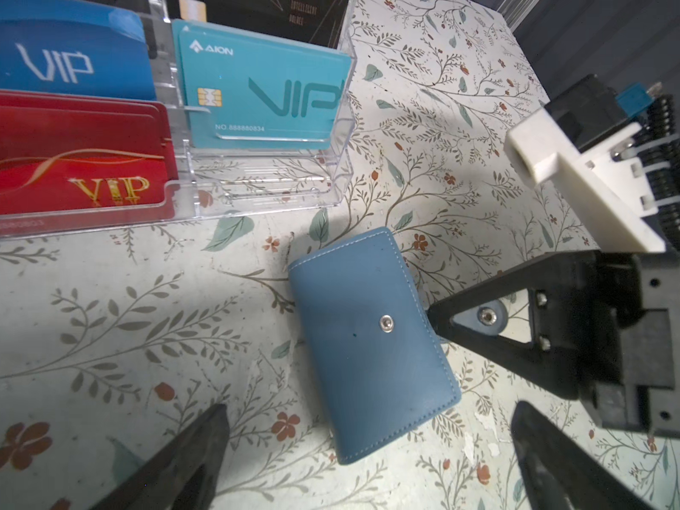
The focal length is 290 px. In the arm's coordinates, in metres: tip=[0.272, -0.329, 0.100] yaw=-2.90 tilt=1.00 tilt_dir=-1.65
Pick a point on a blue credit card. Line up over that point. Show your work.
Blue credit card: at (267, 83)
Spot straight below the gripper: (299, 415)
Offset right in the image ≈ -0.050 m
Offset up in the image ≈ 0.156 m
Image right, in the arm's axes = (cos(yaw), sin(yaw)) = (cos(-2.90), sin(-2.90)) = (-0.971, -0.239)
Image up, in the arm's axes = (-sin(yaw), cos(yaw)) = (0.239, -0.971)
Move = offset right × image right + offset up × image up = -0.050 × (-0.971, -0.239) + 0.156 × (0.239, -0.971) = (0.086, -0.140) m
New position = tip + move = (0.272, -0.329) + (0.086, -0.140) = (0.358, -0.469) m
Length of the move = √(0.086² + (-0.140)²) = 0.164 m
Lined up before moving (within 0.02 m)? 0.164 ≥ 0.02, so no
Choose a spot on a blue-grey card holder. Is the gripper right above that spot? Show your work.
Blue-grey card holder: at (386, 381)
Spot straight below the gripper: (299, 415)
Offset right in the image ≈ 0.037 m
Offset up in the image ≈ 0.015 m
Image right, in the arm's axes = (cos(yaw), sin(yaw)) = (cos(-2.90), sin(-2.90)) = (-0.971, -0.239)
Image up, in the arm's axes = (-sin(yaw), cos(yaw)) = (0.239, -0.971)
Move = offset right × image right + offset up × image up = 0.037 × (-0.971, -0.239) + 0.015 × (0.239, -0.971) = (-0.032, -0.023) m
New position = tip + move = (0.272, -0.329) + (-0.032, -0.023) = (0.240, -0.352) m
Length of the move = √((-0.032)² + (-0.023)²) = 0.039 m
Lined up (within 0.02 m)? 0.039 ≥ 0.02, so no
